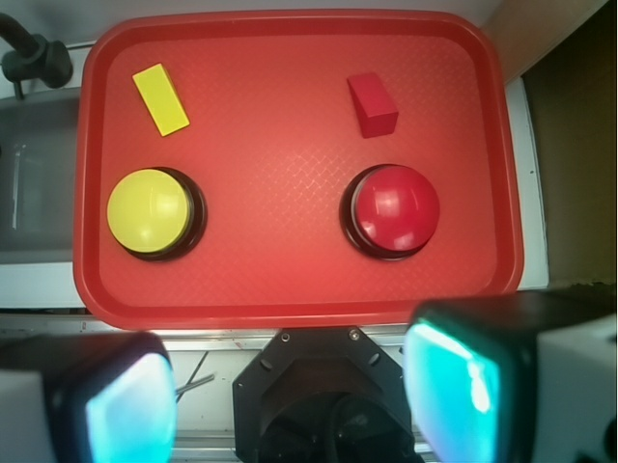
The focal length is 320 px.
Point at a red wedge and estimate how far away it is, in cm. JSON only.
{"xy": [374, 105], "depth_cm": 28.8}
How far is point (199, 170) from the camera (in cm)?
30.2
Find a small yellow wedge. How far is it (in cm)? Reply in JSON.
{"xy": [161, 99], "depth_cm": 29.1}
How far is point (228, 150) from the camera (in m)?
0.30
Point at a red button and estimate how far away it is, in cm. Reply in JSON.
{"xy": [395, 208], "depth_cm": 26.8}
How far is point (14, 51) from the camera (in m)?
0.28
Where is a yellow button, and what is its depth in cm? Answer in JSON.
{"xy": [150, 211], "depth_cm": 26.4}
